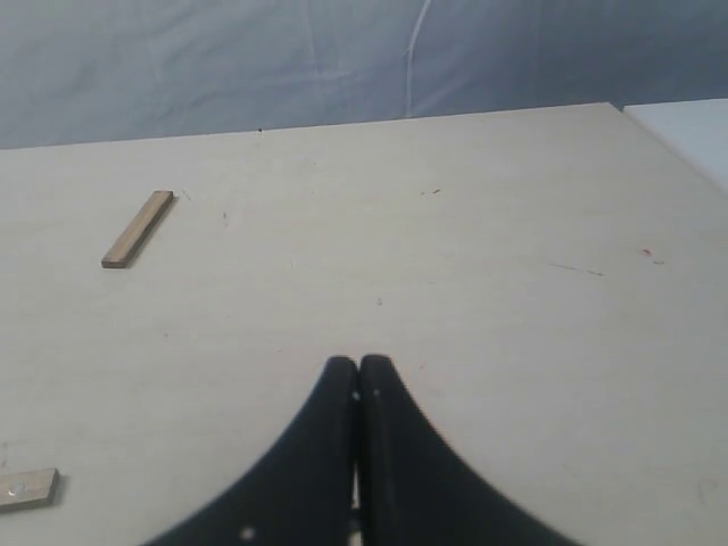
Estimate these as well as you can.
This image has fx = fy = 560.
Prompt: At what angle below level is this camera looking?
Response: Around 38°.

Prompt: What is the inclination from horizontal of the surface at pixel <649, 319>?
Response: Around 0°.

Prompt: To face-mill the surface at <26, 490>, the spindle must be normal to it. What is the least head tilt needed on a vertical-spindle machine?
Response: Around 4°.

